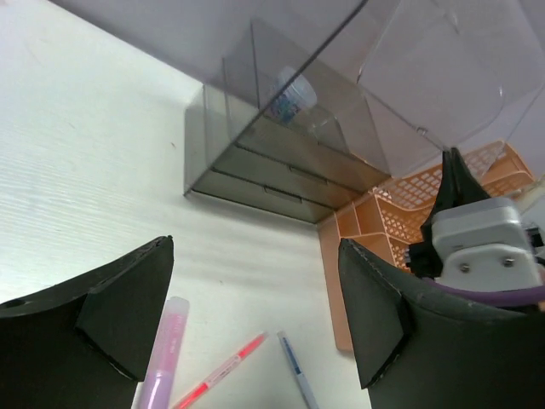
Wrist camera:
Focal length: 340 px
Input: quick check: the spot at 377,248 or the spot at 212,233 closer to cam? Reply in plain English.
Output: I'd say the spot at 212,233.
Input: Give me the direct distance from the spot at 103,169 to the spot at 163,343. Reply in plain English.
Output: Around 0.203 m.
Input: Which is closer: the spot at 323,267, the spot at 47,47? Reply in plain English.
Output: Should be the spot at 47,47.
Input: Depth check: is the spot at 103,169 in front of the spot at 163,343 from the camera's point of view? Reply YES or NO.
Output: NO
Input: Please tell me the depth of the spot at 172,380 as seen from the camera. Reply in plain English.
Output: Somewhere near 0.300 m.
